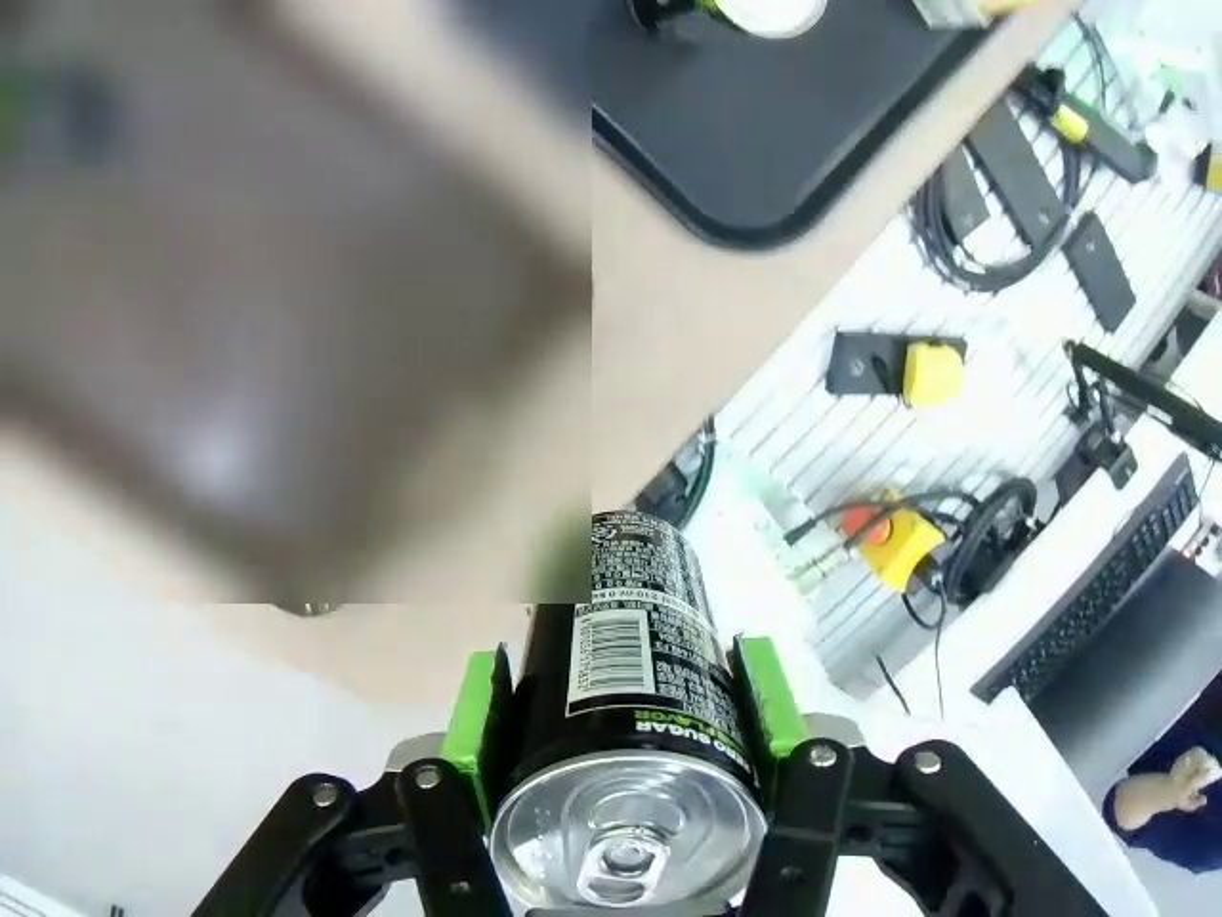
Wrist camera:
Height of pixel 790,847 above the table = 32.5 cm
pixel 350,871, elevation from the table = 30.8 cm
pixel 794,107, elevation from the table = 0.0 cm
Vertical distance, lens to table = 36.5 cm
